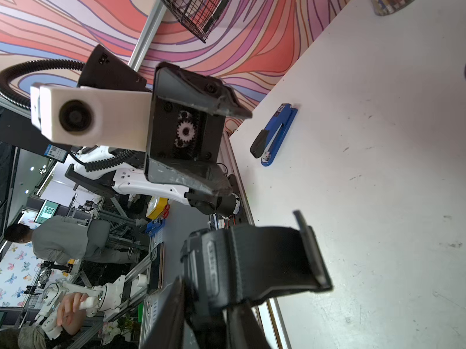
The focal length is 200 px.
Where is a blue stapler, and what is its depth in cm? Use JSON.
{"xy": [270, 137], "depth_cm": 48.6}
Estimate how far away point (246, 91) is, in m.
0.678
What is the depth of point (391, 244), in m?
0.265
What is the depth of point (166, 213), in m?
0.886
